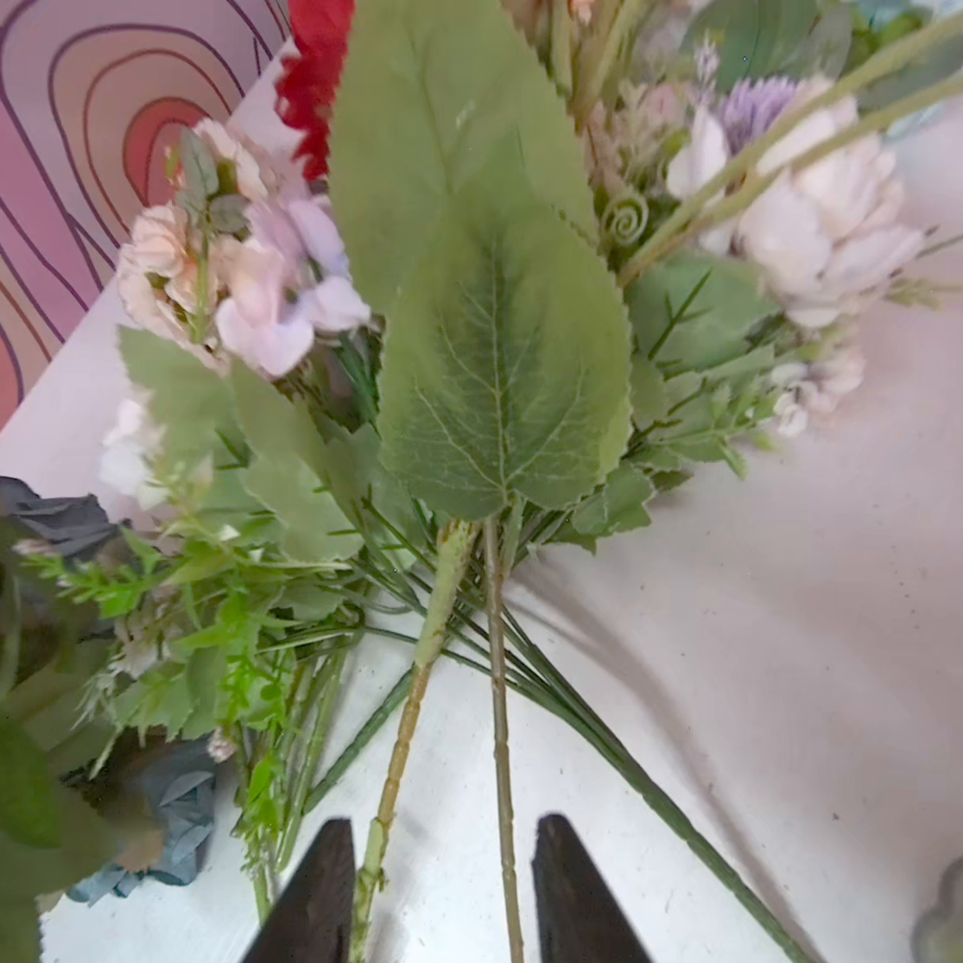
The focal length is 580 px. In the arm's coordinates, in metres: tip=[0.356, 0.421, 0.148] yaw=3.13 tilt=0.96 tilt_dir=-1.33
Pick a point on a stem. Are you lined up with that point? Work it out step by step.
Stem: pixel (455, 537)
Spot straight below the gripper: (559, 829)
Error right in the picture ~ -0.015 m
Error up in the picture ~ 0.078 m
Picture right, in the arm's axes = (cos(yaw), sin(yaw)) = (cos(3.13), sin(3.13)) = (-1.000, 0.012)
Picture up, in the arm's axes = (-sin(yaw), cos(yaw)) = (-0.012, -1.000)
Move = error right * picture right + error up * picture up = -0.015 * (-1.000, 0.012) + 0.078 * (-0.012, -1.000) = (0.014, -0.078) m
Goal = tip + move = (0.356, 0.421) + (0.014, -0.078) = (0.370, 0.343) m
Distance to move = sqrt(0.014**2 + (-0.078)**2) = 0.079 m
Lined up (within 0.02 m)? 0.079 >= 0.02, so no
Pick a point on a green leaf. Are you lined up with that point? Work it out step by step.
Green leaf: pixel (444, 88)
Spot straight below the gripper: (559, 829)
Error right in the picture ~ 0.007 m, ignoring height (the point only appears left of the landing spot because of the viewpoint)
Error up in the picture ~ 0.161 m
Picture right, in the arm's axes = (cos(yaw), sin(yaw)) = (cos(3.13), sin(3.13)) = (-1.000, 0.012)
Picture up, in the arm's axes = (-sin(yaw), cos(yaw)) = (-0.012, -1.000)
Move = error right * picture right + error up * picture up = 0.007 * (-1.000, 0.012) + 0.161 * (-0.012, -1.000) = (-0.009, -0.161) m
Goal = tip + move = (0.356, 0.421) + (-0.009, -0.161) = (0.347, 0.260) m
Distance to move = sqrt((-0.009)**2 + (-0.161)**2) = 0.161 m
Lined up (within 0.02 m)? 0.161 >= 0.02, so no
